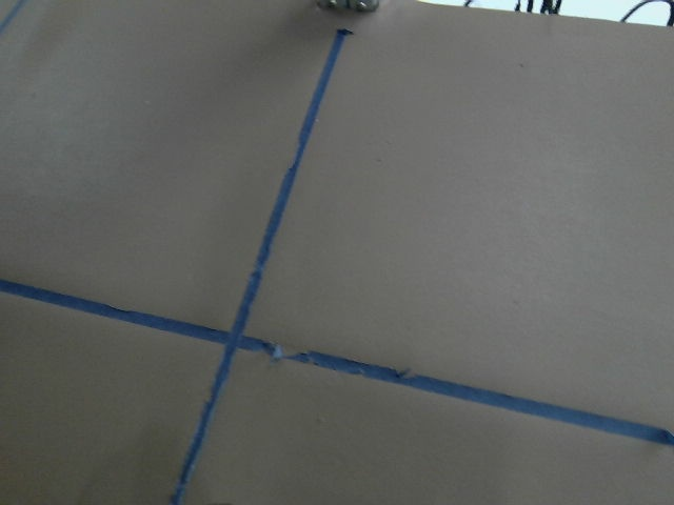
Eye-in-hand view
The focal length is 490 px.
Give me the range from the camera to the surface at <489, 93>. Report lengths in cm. Roughly 45.9 centimeters from the viewpoint.
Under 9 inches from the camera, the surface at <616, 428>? nope
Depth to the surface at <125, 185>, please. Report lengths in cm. Roughly 44.2 centimeters.
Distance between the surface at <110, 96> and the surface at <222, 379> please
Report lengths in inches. Close to 12.7 inches.
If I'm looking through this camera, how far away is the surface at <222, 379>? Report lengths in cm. Close to 35.6 centimeters.
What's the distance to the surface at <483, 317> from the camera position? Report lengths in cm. Estimated at 36.3 centimeters.
